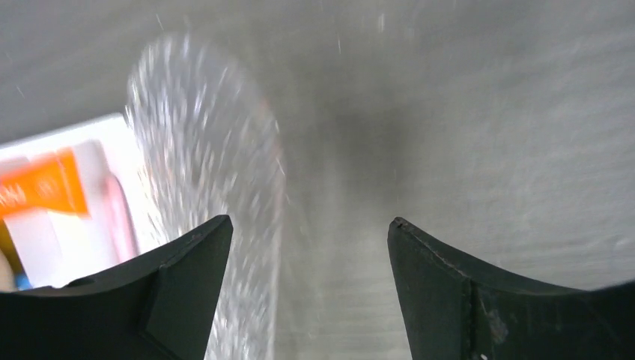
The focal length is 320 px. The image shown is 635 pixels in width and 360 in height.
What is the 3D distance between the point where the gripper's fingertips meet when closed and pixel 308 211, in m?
0.073

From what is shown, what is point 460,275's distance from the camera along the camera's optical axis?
0.080 metres

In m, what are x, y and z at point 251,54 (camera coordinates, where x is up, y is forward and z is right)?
(0.083, 0.207, -0.040)

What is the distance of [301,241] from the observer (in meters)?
0.230

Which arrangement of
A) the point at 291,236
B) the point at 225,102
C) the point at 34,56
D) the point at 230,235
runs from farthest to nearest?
1. the point at 34,56
2. the point at 291,236
3. the point at 225,102
4. the point at 230,235

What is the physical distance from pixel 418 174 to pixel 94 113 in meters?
0.248

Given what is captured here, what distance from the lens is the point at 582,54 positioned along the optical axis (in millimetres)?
161

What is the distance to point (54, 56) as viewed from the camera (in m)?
0.251

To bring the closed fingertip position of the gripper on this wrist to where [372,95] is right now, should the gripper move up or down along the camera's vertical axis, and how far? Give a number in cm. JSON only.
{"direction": "up", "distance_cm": 7.1}

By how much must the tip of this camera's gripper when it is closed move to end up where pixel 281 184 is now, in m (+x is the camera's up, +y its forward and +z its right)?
(0.018, 0.070, -0.019)

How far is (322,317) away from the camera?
240 mm

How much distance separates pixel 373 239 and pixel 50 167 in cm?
22.8

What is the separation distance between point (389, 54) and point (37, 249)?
31.0 cm

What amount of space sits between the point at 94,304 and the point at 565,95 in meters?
0.213

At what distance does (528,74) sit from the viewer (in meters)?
0.169

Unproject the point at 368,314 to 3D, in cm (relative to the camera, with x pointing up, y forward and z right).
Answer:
(-9.2, 22.9, 3.9)

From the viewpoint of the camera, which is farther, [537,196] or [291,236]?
[291,236]

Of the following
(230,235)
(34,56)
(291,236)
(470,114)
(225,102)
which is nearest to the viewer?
(230,235)

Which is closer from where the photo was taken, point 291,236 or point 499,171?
point 499,171

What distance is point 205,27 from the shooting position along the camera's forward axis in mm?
211

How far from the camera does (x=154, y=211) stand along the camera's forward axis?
0.231 metres

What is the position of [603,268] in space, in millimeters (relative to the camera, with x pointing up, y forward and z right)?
(-48, 181, 164)

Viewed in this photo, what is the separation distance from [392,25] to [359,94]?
0.041m

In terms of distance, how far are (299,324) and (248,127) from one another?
0.152 meters

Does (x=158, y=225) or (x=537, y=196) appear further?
(x=158, y=225)

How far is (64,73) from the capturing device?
0.252m

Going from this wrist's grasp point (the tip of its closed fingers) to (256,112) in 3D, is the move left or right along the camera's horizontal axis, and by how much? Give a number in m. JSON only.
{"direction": "left", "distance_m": 0.034}
